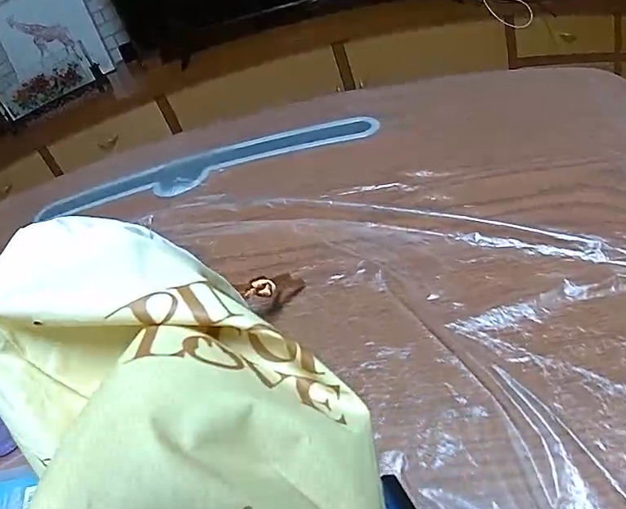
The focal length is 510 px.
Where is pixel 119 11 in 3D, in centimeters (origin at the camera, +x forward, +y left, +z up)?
(144.9, 58.5, 83.6)

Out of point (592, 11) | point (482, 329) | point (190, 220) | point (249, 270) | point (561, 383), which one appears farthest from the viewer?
point (592, 11)

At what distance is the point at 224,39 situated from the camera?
1604 mm

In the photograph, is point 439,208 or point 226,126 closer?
point 439,208

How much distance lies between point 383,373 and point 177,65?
5.427ft

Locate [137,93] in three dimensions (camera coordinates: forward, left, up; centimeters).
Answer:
(152.7, 54.5, 54.7)

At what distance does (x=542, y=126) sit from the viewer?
287 mm

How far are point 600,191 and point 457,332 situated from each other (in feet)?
0.408

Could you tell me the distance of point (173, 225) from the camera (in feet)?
0.956

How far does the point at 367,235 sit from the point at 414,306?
0.169 ft

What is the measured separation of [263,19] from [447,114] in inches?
58.34

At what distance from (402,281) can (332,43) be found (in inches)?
55.64

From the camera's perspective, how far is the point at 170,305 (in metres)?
0.103

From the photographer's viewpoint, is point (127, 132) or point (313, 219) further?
point (127, 132)

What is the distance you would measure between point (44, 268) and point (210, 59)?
1.619 metres

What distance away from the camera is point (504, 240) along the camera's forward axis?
22.1cm

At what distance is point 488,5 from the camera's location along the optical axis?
57.24 inches

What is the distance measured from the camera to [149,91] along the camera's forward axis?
1.512m

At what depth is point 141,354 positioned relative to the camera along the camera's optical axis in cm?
9.0

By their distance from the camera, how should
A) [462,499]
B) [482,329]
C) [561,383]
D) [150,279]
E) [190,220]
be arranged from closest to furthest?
[150,279]
[462,499]
[561,383]
[482,329]
[190,220]

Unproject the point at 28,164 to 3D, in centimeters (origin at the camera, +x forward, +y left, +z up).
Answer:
(156.1, 97.1, 36.4)

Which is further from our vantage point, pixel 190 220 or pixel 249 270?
pixel 190 220

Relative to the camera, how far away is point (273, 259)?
9.66 inches
